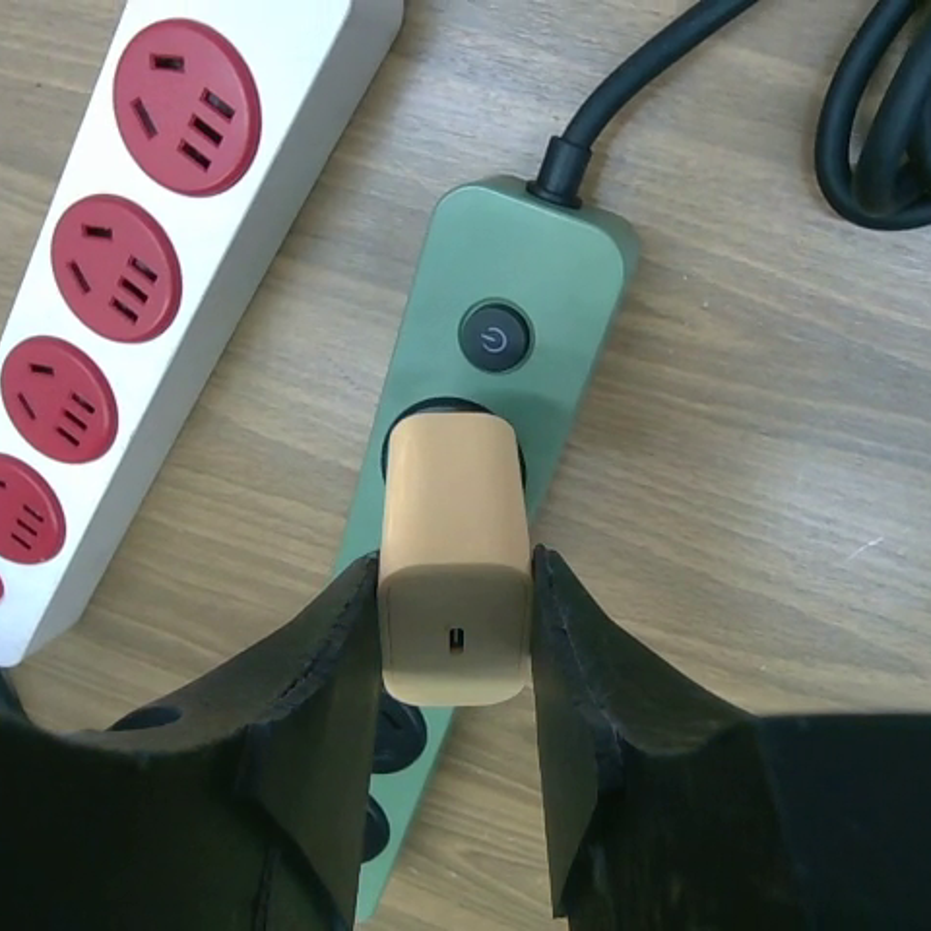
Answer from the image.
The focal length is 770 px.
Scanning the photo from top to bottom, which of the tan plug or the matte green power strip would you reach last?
The tan plug.
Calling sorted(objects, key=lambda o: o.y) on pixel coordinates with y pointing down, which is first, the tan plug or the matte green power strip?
The matte green power strip.
